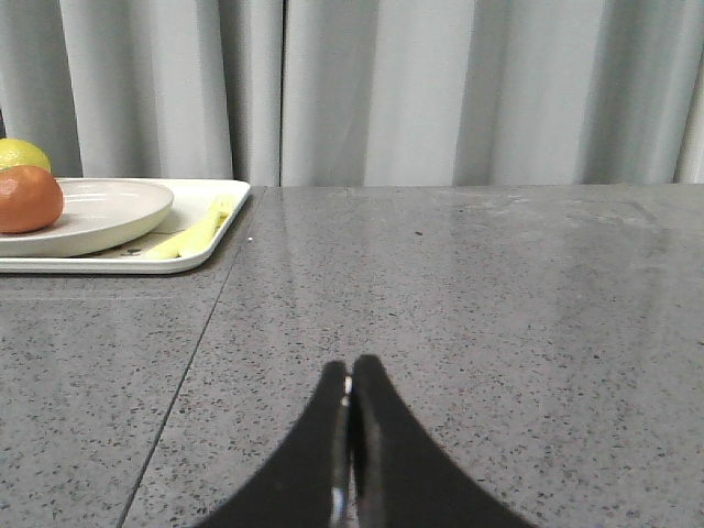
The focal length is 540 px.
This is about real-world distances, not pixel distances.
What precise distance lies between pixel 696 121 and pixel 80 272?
73.8 cm

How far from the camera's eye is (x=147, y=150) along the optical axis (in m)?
0.707

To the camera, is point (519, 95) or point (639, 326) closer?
point (639, 326)

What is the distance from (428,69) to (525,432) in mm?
506

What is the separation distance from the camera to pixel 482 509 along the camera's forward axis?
0.206ft

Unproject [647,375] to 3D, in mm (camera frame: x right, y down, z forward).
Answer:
(168, 70, 308)

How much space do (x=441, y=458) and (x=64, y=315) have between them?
353 mm

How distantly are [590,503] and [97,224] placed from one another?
48.8 cm

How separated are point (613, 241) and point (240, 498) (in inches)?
20.55

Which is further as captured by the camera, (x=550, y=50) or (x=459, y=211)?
(x=550, y=50)

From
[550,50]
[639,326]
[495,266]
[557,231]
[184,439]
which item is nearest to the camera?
[184,439]

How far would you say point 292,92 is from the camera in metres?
0.657

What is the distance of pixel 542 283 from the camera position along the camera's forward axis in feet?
1.392

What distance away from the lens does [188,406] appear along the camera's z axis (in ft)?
0.908

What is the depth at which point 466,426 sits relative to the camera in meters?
0.265

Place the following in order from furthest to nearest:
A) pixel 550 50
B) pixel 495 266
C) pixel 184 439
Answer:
1. pixel 550 50
2. pixel 495 266
3. pixel 184 439

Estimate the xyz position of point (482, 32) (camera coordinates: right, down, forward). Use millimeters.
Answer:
(160, -261, 651)

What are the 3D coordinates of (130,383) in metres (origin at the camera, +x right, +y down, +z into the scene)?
(-0.117, 0.071, 0.294)

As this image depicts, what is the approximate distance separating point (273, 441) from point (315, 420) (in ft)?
0.591

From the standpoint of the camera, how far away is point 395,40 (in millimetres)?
656

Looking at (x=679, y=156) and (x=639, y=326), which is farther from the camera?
(x=679, y=156)

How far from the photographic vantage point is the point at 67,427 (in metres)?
0.261

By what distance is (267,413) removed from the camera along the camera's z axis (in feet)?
0.893
